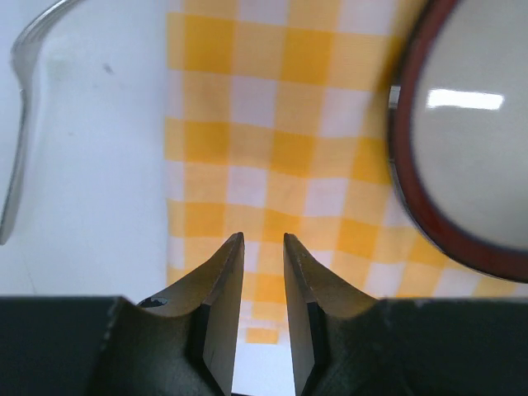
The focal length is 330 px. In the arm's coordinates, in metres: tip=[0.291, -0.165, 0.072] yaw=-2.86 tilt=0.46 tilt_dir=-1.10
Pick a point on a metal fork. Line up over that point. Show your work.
Metal fork: pixel (25, 51)
Spot straight below the gripper: (270, 194)
Offset right in the image ≈ -0.139 m
Offset up in the image ≈ 0.080 m
Image right, in the arm's axes = (cos(yaw), sin(yaw)) = (cos(-2.86), sin(-2.86)) = (-0.961, -0.278)
Image up, in the arm's axes = (-sin(yaw), cos(yaw)) = (0.278, -0.961)
Move = offset right * image right + offset up * image up = -0.139 * (-0.961, -0.278) + 0.080 * (0.278, -0.961) = (0.156, -0.038) m
Goal = tip + move = (0.291, -0.165) + (0.156, -0.038) = (0.447, -0.203) m
Distance to move = sqrt(0.156^2 + (-0.038)^2) = 0.161 m
Lined up before the move (within 0.02 m)? 0.161 >= 0.02, so no
